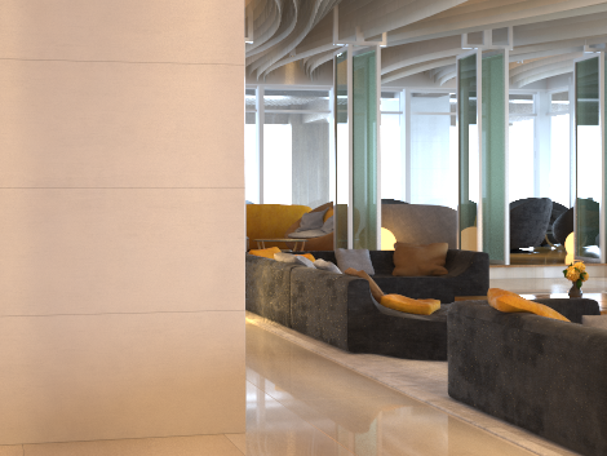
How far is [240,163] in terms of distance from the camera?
582 centimetres

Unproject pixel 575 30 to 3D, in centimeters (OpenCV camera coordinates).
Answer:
(388, -283, 1647)

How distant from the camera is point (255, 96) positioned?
23510 mm

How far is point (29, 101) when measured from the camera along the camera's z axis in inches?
218

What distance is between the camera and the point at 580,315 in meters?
6.84

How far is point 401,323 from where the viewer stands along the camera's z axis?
8434mm

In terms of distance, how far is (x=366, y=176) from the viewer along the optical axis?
16.9 metres

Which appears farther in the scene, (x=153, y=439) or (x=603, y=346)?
(x=153, y=439)

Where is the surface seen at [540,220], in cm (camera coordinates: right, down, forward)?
(422, -14, 2063)

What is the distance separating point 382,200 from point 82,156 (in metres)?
17.0

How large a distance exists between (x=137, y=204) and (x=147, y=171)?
176mm

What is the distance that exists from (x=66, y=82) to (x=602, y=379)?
287 centimetres

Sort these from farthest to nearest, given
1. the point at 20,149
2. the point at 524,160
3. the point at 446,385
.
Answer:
the point at 524,160 → the point at 446,385 → the point at 20,149

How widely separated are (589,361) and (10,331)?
107 inches

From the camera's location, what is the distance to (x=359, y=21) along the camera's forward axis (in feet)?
53.6

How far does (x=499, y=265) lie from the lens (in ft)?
55.7

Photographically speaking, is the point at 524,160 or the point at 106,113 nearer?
the point at 106,113

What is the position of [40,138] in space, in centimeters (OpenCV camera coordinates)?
(-129, -44, 555)

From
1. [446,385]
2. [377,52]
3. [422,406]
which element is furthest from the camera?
[377,52]

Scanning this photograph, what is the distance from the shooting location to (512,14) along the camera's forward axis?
14898mm

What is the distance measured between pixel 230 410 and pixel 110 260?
3.22 feet

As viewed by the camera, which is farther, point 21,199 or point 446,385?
point 446,385

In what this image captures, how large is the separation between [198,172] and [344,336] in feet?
10.7
